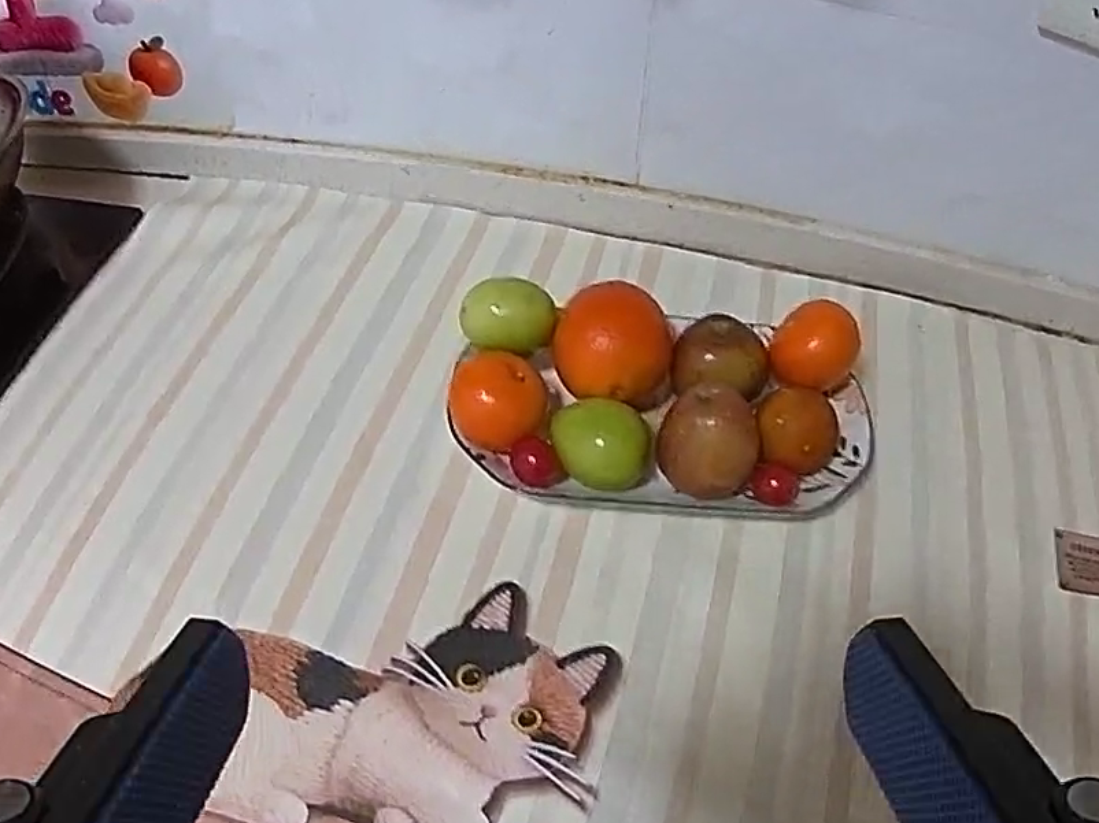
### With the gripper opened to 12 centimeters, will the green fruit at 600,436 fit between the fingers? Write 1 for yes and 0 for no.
1

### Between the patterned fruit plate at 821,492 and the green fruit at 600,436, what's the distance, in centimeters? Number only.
14.5

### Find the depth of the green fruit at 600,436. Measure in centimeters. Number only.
48.8

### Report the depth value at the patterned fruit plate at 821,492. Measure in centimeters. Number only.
50.3

